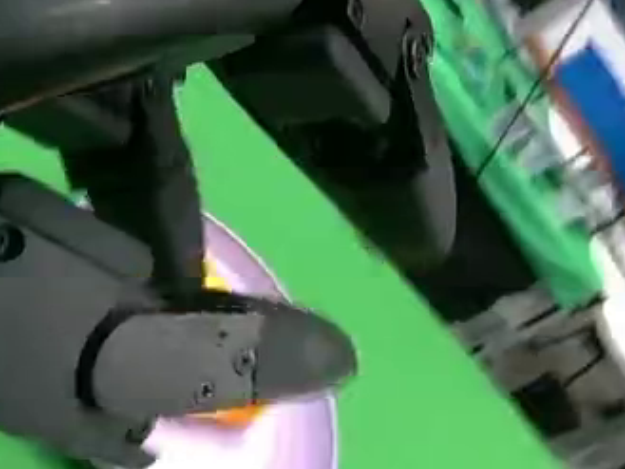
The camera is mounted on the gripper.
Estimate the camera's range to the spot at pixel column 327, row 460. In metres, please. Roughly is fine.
0.41 m
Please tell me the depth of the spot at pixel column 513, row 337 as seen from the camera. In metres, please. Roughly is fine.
1.05 m
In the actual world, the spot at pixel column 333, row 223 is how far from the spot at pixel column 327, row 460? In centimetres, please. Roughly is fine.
26 cm
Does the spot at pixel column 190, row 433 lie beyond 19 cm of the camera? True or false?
true
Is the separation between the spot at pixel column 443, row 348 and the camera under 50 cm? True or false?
false
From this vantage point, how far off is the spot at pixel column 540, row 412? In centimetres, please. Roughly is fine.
218 cm
